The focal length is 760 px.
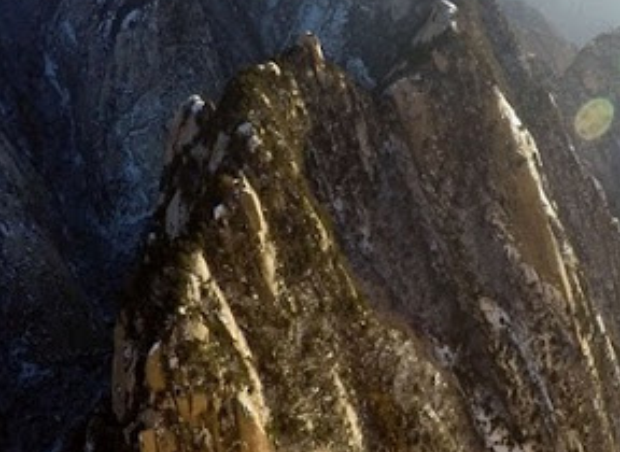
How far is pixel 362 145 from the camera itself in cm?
2823

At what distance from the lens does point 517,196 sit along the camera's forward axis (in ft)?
94.2

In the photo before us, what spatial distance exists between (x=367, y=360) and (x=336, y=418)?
2837mm

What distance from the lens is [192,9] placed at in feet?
172

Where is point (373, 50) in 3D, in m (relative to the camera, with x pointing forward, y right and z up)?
(48.63, 4.11, 10.60)

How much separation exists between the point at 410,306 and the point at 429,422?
15.2ft

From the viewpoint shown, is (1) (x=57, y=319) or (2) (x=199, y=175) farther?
(1) (x=57, y=319)

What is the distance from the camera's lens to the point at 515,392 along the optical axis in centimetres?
2509

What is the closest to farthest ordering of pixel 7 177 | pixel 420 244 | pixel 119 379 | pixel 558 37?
pixel 119 379
pixel 420 244
pixel 7 177
pixel 558 37

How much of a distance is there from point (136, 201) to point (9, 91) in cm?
1158

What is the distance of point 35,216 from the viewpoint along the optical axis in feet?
150

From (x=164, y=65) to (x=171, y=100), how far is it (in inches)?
89.6

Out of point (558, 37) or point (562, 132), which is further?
point (558, 37)

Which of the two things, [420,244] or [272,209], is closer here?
[272,209]

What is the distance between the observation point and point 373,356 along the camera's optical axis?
22409 mm

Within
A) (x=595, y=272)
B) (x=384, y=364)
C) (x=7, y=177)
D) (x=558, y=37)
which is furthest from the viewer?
(x=558, y=37)

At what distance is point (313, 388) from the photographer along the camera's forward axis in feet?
65.2

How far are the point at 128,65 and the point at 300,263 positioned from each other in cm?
3279

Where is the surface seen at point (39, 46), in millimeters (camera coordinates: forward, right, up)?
(55262, -17370, 11454)

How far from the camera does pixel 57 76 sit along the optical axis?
54.2 metres

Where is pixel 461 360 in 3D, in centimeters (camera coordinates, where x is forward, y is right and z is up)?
(2525, 518, -457)

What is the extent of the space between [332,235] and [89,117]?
1262 inches

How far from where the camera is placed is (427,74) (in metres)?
30.7
